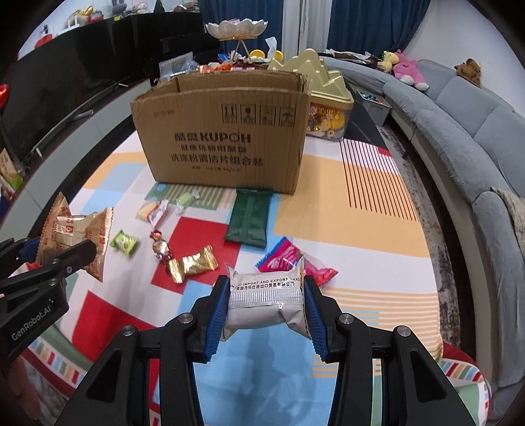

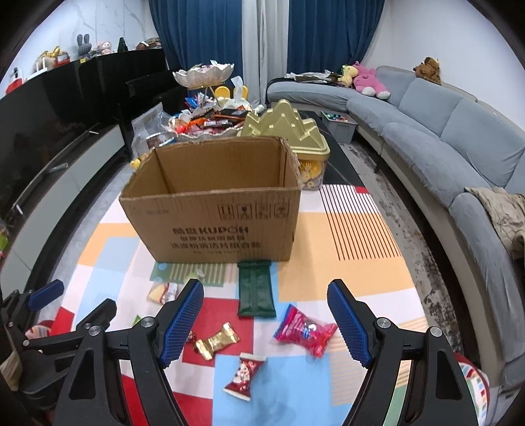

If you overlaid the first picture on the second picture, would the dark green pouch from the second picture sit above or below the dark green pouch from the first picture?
below
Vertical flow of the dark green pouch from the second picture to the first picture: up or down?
up
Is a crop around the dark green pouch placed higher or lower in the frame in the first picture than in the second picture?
higher
